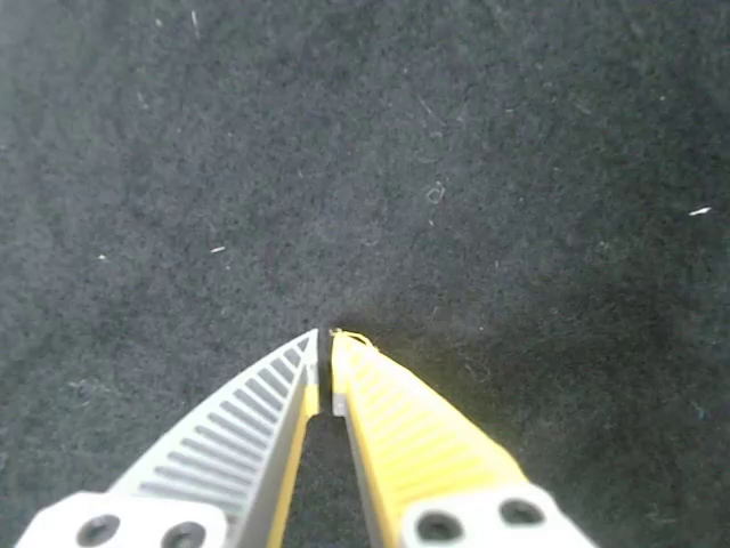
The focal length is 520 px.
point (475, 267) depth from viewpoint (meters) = 0.129
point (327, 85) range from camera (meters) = 0.122
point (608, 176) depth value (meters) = 0.127
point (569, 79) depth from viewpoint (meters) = 0.124
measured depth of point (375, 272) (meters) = 0.128
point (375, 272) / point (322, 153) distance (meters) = 0.032
